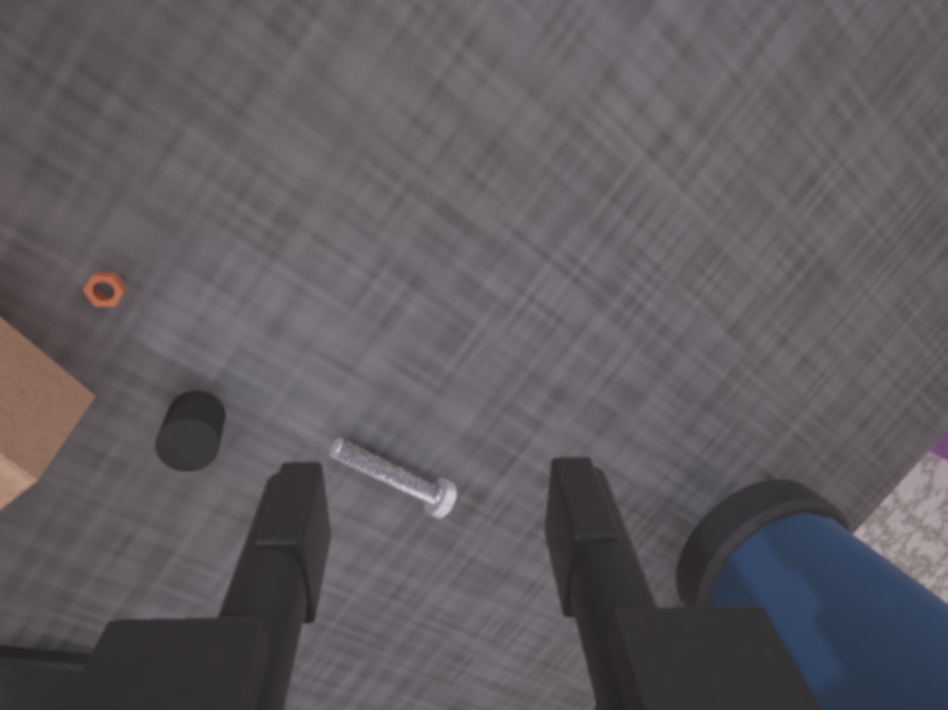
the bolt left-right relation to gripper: left
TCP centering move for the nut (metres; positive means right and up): (-0.105, 0.012)
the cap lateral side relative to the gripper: left
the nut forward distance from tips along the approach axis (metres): 0.079
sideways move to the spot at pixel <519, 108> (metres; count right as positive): 0.029
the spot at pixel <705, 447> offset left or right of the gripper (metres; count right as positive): 0.126
